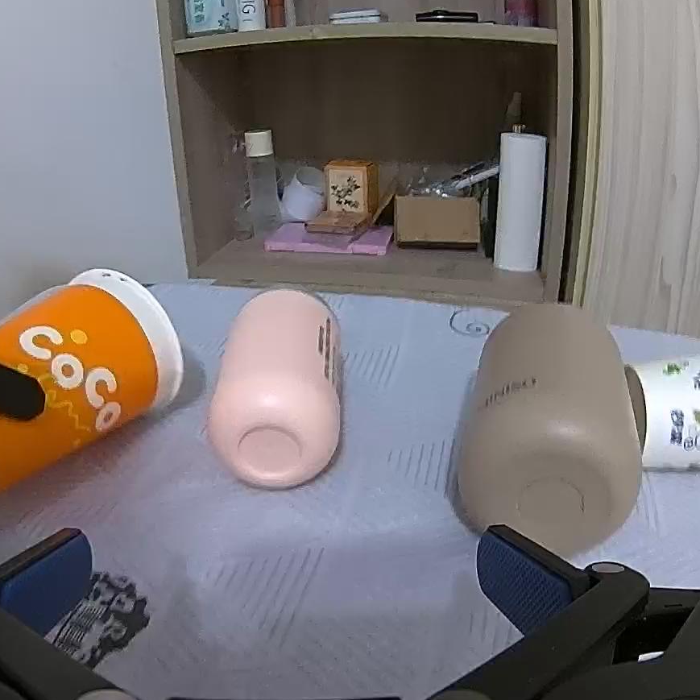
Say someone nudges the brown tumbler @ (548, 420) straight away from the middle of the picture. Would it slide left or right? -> Right
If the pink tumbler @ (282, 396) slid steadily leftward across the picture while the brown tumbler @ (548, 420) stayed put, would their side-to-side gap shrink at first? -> No
